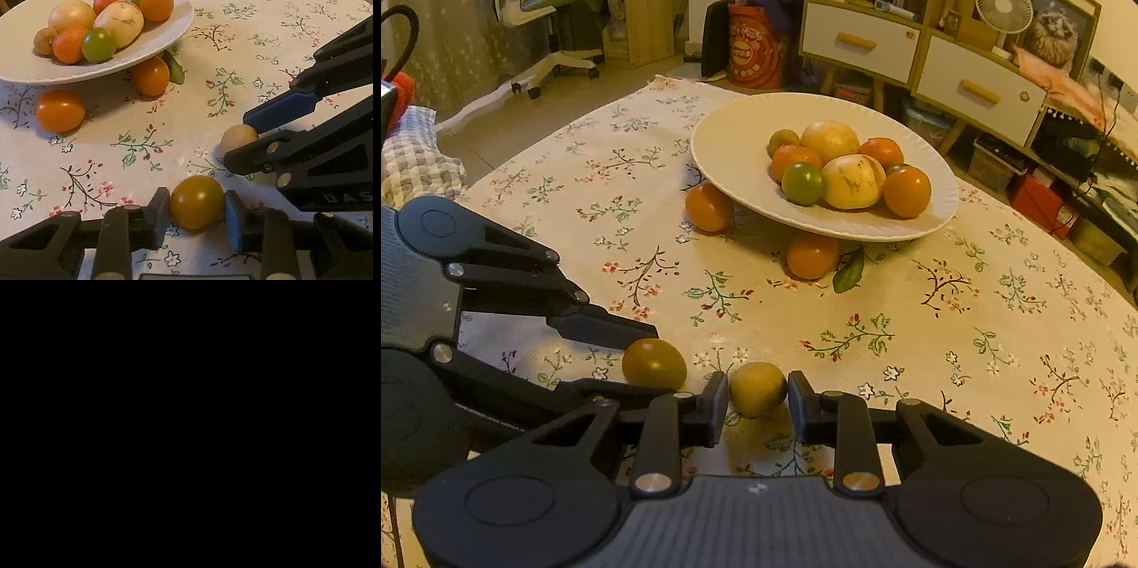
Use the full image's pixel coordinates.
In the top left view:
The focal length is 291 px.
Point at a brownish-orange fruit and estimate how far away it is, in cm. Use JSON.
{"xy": [196, 202], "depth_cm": 14.1}
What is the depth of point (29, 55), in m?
0.235
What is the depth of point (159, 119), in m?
0.215
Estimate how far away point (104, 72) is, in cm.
18.2
